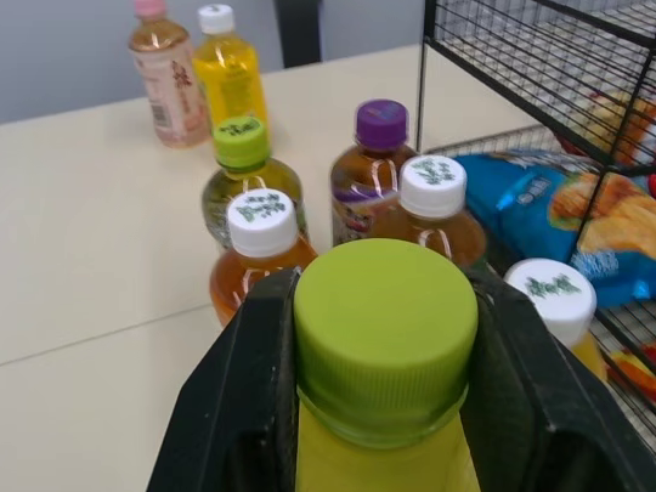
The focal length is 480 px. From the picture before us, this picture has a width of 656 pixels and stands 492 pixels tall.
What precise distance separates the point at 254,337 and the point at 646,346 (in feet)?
0.980

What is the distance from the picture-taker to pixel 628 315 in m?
0.326

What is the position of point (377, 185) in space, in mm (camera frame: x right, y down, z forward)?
(29, -35, 277)

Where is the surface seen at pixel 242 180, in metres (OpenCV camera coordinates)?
(-0.049, -0.038, 0.274)

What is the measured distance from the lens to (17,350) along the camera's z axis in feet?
1.144

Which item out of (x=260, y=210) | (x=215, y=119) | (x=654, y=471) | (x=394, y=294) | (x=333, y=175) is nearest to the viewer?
(x=654, y=471)

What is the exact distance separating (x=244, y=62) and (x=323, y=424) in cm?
39.9

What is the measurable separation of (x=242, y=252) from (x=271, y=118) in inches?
15.29

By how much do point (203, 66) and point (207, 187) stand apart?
0.183 metres

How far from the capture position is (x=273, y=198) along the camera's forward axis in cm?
21.7

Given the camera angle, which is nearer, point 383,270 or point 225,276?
point 383,270

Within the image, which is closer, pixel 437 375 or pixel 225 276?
pixel 437 375

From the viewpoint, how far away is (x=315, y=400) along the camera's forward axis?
82mm

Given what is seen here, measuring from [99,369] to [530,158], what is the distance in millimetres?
345

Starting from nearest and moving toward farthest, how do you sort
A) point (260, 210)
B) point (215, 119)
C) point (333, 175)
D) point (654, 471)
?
point (654, 471) < point (260, 210) < point (333, 175) < point (215, 119)

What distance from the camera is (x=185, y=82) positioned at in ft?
1.594

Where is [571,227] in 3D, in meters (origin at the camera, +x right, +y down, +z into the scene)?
(0.150, -0.011, 0.291)

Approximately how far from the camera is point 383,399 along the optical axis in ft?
0.244

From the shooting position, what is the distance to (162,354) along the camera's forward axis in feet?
1.121

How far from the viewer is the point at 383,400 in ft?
0.244

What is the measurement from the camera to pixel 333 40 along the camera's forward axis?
0.776 m

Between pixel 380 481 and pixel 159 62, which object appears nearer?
pixel 380 481

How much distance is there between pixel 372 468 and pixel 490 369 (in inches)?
1.38
